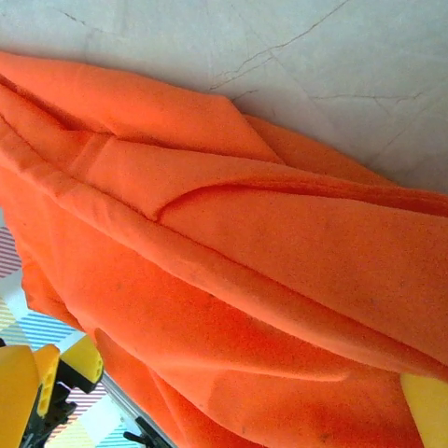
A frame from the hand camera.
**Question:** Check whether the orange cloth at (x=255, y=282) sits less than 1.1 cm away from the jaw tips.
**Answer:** no

